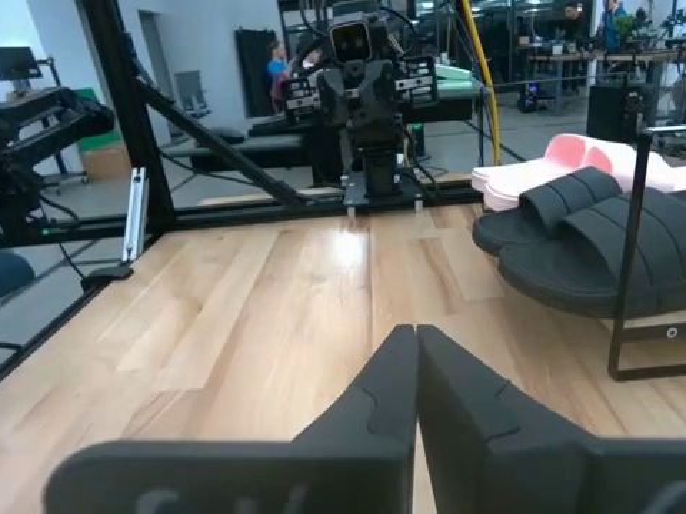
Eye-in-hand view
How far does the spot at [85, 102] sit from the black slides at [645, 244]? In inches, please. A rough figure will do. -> 39 inches
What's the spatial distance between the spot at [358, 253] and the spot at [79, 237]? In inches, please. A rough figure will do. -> 20 inches
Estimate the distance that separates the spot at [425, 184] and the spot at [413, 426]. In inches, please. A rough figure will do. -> 29 inches
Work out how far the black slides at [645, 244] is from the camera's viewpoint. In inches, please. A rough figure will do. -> 12 inches
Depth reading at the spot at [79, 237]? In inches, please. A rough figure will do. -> 32 inches
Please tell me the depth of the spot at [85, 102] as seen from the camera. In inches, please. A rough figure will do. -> 37 inches
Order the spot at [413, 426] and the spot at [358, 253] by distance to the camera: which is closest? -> the spot at [413, 426]
